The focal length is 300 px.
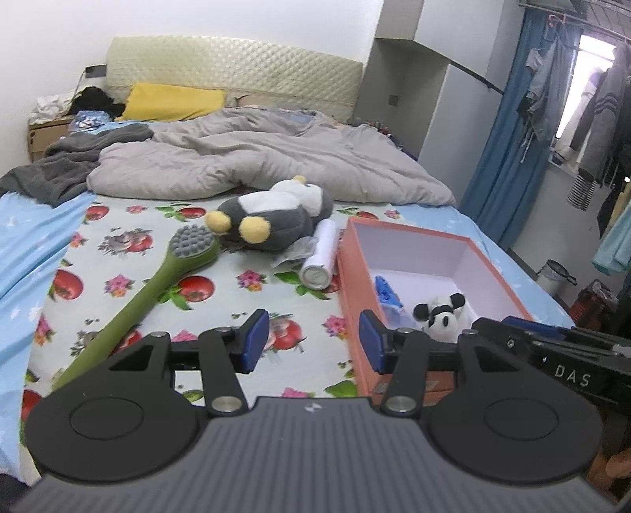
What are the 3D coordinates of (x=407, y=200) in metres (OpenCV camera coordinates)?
(0.331, -0.167, 1.017)

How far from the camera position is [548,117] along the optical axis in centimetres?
108.1

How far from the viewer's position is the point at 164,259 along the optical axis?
0.49 meters

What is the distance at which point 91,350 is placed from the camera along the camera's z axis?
0.30 m

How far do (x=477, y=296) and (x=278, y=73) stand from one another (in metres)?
1.88

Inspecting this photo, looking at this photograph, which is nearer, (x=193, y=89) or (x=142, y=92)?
(x=142, y=92)

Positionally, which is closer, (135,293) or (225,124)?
(135,293)

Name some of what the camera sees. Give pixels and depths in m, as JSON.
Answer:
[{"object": "penguin plush", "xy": [272, 221], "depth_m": 0.542}, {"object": "white tube", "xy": [322, 257], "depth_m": 0.562}, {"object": "green long-handled brush", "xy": [158, 284], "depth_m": 0.446}, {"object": "bed", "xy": [118, 272], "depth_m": 0.463}]

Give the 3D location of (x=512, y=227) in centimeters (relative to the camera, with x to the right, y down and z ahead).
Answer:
(169.9, -17.3, 212.0)

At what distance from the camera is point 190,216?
2.169ft

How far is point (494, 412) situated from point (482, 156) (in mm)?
2766

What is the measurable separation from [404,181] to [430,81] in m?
1.39

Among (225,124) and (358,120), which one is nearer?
(225,124)

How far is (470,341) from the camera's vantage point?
0.09 m

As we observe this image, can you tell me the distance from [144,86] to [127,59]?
27.8 centimetres

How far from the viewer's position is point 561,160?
1280mm

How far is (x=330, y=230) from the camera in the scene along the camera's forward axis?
66.0 cm

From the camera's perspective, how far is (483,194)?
2378 millimetres
